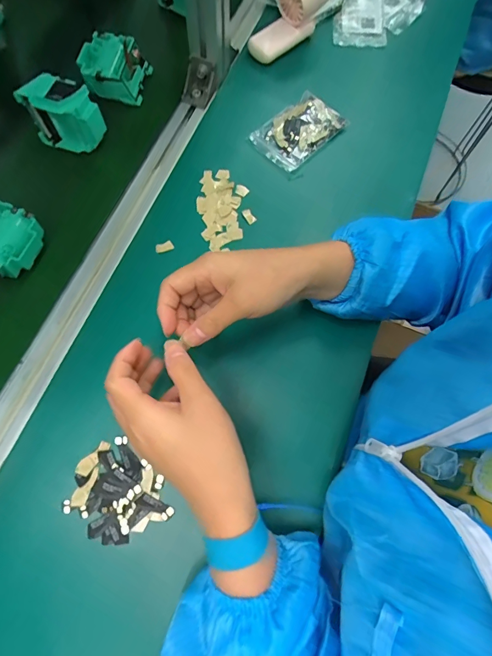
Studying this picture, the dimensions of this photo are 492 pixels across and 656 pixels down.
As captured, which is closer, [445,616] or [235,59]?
[445,616]

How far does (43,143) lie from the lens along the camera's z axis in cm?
48.1

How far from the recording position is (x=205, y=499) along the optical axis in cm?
26.1

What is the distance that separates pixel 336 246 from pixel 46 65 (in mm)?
504

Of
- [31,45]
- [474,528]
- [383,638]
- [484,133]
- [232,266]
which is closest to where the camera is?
[474,528]

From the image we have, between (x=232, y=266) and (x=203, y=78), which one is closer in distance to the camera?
(x=232, y=266)

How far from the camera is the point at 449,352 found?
298mm

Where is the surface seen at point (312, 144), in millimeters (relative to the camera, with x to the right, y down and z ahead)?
(84, -233, 487)

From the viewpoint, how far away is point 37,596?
0.55 metres

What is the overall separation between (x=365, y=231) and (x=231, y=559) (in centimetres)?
28.7

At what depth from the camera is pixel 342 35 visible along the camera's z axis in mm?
536

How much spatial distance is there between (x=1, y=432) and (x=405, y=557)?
363 millimetres

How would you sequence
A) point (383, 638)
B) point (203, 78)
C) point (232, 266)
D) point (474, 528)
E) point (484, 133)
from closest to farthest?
point (474, 528) → point (383, 638) → point (232, 266) → point (203, 78) → point (484, 133)

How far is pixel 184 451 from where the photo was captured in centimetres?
26.5

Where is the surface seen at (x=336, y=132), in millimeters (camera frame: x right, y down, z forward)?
(117, -253, 497)

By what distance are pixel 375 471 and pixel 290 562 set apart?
9.4cm

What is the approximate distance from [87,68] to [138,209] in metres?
0.20

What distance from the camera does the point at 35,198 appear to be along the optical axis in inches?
17.84

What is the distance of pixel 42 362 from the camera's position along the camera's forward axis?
15.54 inches

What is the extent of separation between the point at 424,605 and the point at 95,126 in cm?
54.1

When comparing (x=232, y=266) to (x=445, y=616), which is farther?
(x=232, y=266)

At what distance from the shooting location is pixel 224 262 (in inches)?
12.30

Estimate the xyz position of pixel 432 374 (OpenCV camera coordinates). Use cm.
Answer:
(14.4, 3.6, 29.5)
